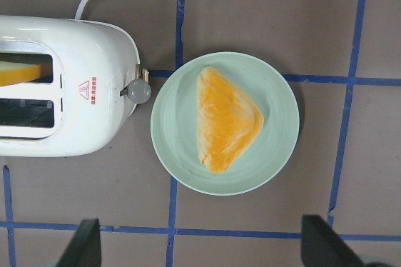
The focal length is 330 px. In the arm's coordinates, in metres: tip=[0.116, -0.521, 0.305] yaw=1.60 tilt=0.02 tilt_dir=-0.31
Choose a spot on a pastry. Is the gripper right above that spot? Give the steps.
Pastry: at (229, 120)
Where the gripper would land: (185, 117)
Error right in the picture ≈ 0.055 m
Error up in the picture ≈ 0.002 m
Picture right, in the arm's axes = (cos(yaw), sin(yaw)) = (cos(1.60), sin(1.60)) = (-0.029, 1.000)
Picture up, in the arm's axes = (-sin(yaw), cos(yaw)) = (-1.000, -0.029)
Move = error right × picture right + error up × picture up = 0.055 × (-0.029, 1.000) + 0.002 × (-1.000, -0.029) = (-0.004, 0.055) m
New position = tip + move = (0.116, -0.521) + (-0.004, 0.055) = (0.112, -0.466) m
Length of the move = √((-0.004)² + 0.055²) = 0.055 m
Lined up (within 0.02 m)? 0.055 ≥ 0.02, so no
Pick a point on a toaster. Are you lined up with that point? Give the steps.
Toaster: at (38, 86)
Where the gripper would land: (185, 117)
Error right in the picture ≈ -0.134 m
Error up in the picture ≈ 0.059 m
Picture right, in the arm's axes = (cos(yaw), sin(yaw)) = (cos(1.60), sin(1.60)) = (-0.029, 1.000)
Picture up, in the arm's axes = (-sin(yaw), cos(yaw)) = (-1.000, -0.029)
Move = error right × picture right + error up × picture up = -0.134 × (-0.029, 1.000) + 0.059 × (-1.000, -0.029) = (-0.055, -0.136) m
New position = tip + move = (0.116, -0.521) + (-0.055, -0.136) = (0.061, -0.657) m
Length of the move = √((-0.055)² + (-0.136)²) = 0.147 m
Lined up (within 0.02 m)? 0.147 ≥ 0.02, so no
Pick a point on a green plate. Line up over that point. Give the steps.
Green plate: at (173, 148)
Where the gripper would land: (185, 117)
Error right in the picture ≈ -0.017 m
Error up in the picture ≈ -0.044 m
Picture right, in the arm's axes = (cos(yaw), sin(yaw)) = (cos(1.60), sin(1.60)) = (-0.029, 1.000)
Picture up, in the arm's axes = (-sin(yaw), cos(yaw)) = (-1.000, -0.029)
Move = error right × picture right + error up × picture up = -0.017 × (-0.029, 1.000) + (-0.044) × (-1.000, -0.029) = (0.044, -0.016) m
New position = tip + move = (0.116, -0.521) + (0.044, -0.016) = (0.160, -0.537) m
Length of the move = √(0.044² + (-0.016)²) = 0.047 m
Already lined up (within 0.02 m)? 0.047 ≥ 0.02, so no
